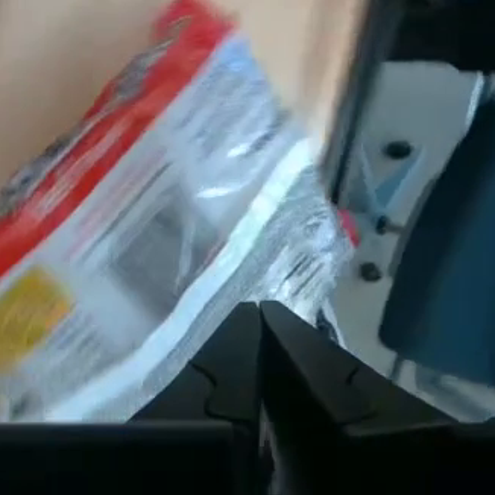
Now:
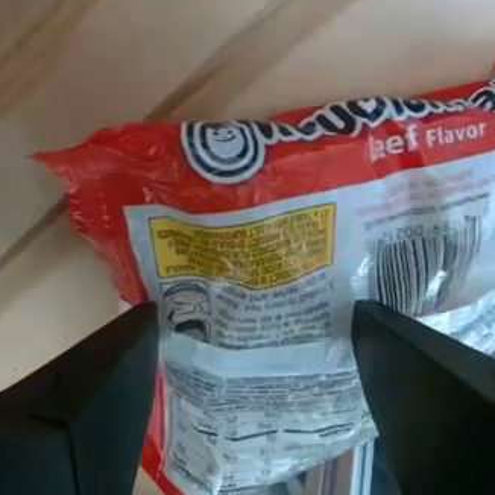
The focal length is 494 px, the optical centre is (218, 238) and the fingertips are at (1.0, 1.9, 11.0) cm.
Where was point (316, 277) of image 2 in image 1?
[72, 317]
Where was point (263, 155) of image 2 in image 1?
out of view
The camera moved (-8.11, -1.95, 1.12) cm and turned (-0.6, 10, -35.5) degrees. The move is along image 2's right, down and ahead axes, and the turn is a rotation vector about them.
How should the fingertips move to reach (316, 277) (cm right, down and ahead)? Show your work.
In image 1: (72, 317)
Lens distortion: small
Corrected for the turn = (72, 317) rotated by (0.6, -10, 35.5) degrees = (-42, 184)
Disparity in x = -42 - 316 = -358 px
Pixels from centre = -42 - 218 = -260 px
Depth = (focal length × move right - pixels from centre × move ahead) / disparity = (494 × (-8.11) - (-260) × 1.12) / (-358) = (-4006.34 - (-291.2)) / (-358) = -3715.14 / (-358) = 10.4 cm
Right of the camera = (x - centre x) × depth / focal length = (316 - 218) × 10.4 / 494 = 2.1 cm
Down from the camera = (y - centre y) × depth / focal length = (277 - 238) × 10.4 / 494 = 0.8 cm
Offset = (right, down, depth) - fingertips = (2.1, 0.8, 10.4) - (1.0, 1.9, 11.0) = (1.1, -1.1, -0.6) cm
Between the fingers? maybe
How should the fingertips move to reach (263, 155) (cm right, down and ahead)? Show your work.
In image 1: out of view, so can't triangulate
Depth by eye ≈ 9.4 cm
Right of the camera = (x - centre x) × depth / focal length = (263 - 218) × 9.4 / 494 = 0.9 cm
Down from the camera = (y - centre y) × depth / focal length = (155 - 238) × 9.4 / 494 = -1.6 cm
Offset = (right, down, depth) - fingertips = (0.9, -1.6, 9.4) - (1.0, 1.9, 11.0) = (-0.1, -3.5, -1.6) cm
Between the fingers? no
